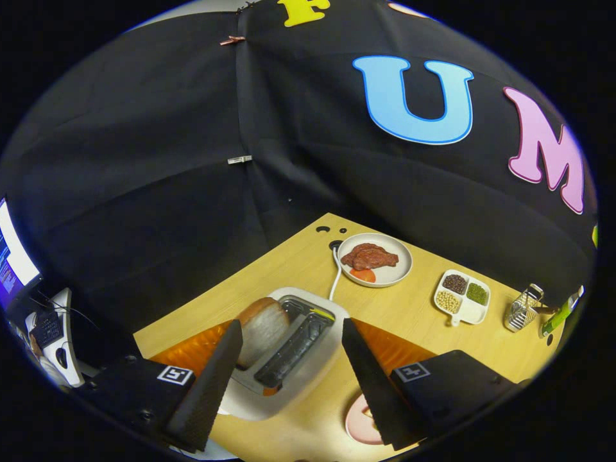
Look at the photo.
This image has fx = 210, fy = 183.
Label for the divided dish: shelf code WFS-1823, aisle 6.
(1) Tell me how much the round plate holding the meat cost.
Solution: The photo can't show what the plate cost, so I can't tell.
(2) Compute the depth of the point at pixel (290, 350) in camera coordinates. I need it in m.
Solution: Approx. 0.197 meters
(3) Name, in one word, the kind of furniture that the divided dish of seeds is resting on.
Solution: Table
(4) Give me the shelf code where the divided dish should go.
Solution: The divided dish should go to shelf code WFS-1823.
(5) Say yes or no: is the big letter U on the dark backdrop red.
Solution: No, the letter U is blue.
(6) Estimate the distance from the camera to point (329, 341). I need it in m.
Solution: Approx. 0.209 meters
